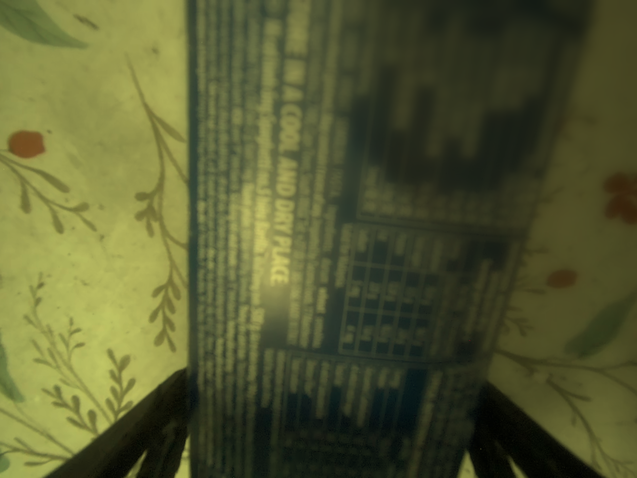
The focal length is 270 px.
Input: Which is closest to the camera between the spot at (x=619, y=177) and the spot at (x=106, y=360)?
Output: The spot at (x=619, y=177)
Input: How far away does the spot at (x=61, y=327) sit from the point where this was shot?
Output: Around 9.7 cm
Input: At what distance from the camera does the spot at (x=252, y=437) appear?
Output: Around 6.0 cm
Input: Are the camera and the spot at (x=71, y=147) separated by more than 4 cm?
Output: Yes
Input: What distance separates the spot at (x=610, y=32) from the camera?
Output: Around 6.7 cm
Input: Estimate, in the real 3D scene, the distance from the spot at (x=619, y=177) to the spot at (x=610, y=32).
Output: Around 3.7 cm
